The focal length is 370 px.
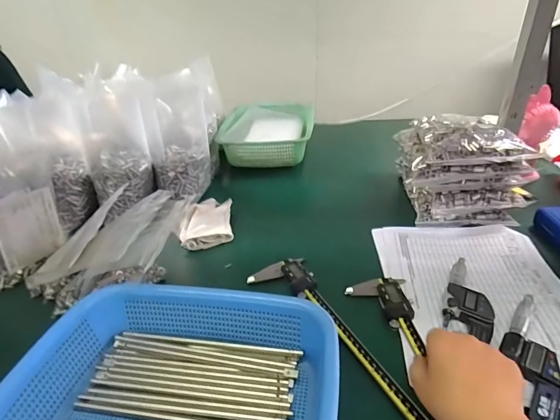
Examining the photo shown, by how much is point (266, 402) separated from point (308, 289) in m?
0.167

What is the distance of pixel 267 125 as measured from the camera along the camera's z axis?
100.3 centimetres

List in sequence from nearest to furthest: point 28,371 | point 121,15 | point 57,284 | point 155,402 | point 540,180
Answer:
point 28,371
point 155,402
point 57,284
point 540,180
point 121,15

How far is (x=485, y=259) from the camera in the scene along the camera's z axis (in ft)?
1.791

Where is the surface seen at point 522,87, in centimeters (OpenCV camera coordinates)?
(40.2, -20.3, 61.4)

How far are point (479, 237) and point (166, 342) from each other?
1.580 ft

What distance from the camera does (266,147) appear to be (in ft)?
2.703

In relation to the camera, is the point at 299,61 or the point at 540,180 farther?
the point at 299,61

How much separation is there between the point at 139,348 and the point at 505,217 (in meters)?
0.594

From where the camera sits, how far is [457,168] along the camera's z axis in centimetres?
57.7

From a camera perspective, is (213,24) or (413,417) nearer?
(413,417)

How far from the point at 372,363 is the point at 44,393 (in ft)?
1.079

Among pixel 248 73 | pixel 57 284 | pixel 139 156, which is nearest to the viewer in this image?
pixel 57 284

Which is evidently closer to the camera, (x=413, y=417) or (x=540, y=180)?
(x=413, y=417)

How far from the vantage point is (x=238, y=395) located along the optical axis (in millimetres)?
377

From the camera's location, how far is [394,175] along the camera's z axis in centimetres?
80.1

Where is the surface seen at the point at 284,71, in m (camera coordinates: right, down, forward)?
(0.033, -0.950, 2.549)

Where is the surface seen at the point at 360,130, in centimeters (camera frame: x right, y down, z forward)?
(18.3, -18.0, 83.9)

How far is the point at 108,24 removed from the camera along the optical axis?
177.0 cm

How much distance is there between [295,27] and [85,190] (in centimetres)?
215.5

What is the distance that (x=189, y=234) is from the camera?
0.623 m

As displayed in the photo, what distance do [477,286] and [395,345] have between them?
16.5 centimetres

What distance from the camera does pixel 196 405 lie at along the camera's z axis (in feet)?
1.227
